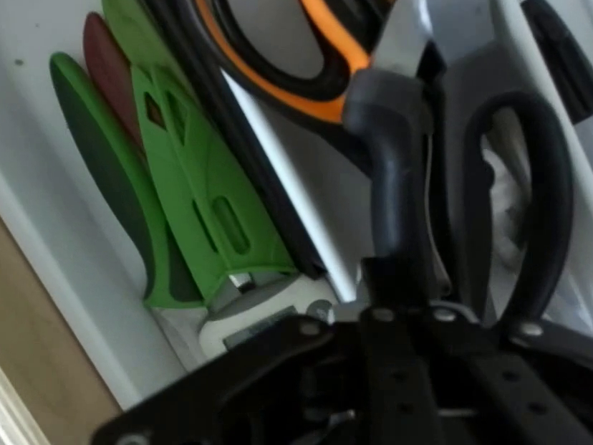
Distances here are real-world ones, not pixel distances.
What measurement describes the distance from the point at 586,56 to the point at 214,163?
0.15 metres

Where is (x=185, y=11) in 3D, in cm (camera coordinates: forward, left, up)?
(17.5, 3.7, 7.0)

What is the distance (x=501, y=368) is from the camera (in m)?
0.10

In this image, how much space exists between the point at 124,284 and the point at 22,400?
0.239ft

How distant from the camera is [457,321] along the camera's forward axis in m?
0.13

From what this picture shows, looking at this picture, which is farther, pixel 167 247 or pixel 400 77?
pixel 167 247

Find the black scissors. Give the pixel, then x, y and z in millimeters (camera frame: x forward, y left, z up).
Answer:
(395, 164), at (155, -29, 17)

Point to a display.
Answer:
(262, 328)

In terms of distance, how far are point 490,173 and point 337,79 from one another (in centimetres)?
5.9

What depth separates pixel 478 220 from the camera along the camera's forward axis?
0.529 ft

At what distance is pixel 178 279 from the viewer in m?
0.22

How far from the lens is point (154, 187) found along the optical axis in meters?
0.22

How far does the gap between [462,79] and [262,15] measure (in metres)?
0.08

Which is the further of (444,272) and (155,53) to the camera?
(155,53)

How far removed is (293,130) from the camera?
0.19 meters

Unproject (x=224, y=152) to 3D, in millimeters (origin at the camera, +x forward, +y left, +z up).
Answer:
(214, 29, 28)

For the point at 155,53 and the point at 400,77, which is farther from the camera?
the point at 155,53

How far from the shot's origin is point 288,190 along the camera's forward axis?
0.615 ft

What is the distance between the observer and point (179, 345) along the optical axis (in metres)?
0.23
